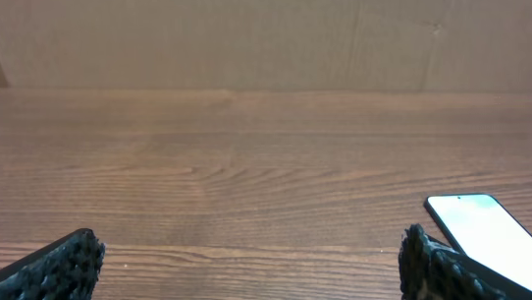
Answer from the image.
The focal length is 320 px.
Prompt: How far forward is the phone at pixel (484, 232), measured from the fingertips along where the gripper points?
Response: 16.1cm

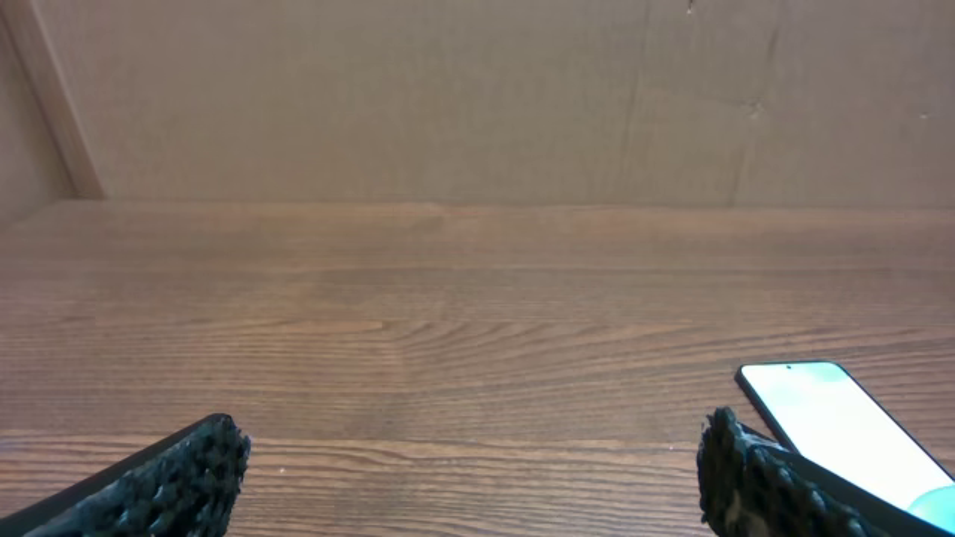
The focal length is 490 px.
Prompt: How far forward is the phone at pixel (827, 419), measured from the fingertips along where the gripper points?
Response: 16.1cm

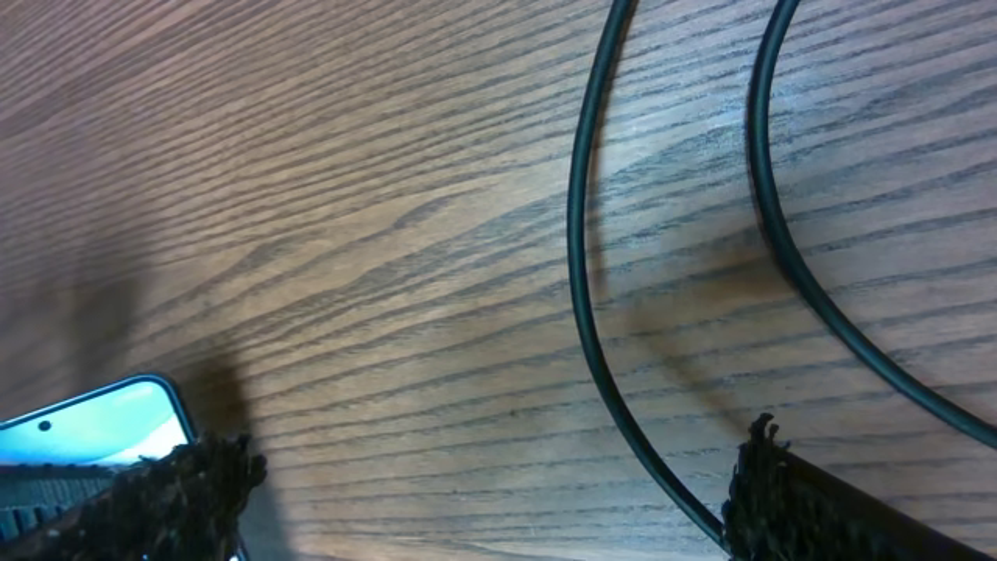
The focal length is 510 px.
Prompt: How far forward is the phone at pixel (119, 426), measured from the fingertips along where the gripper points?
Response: 6.9cm

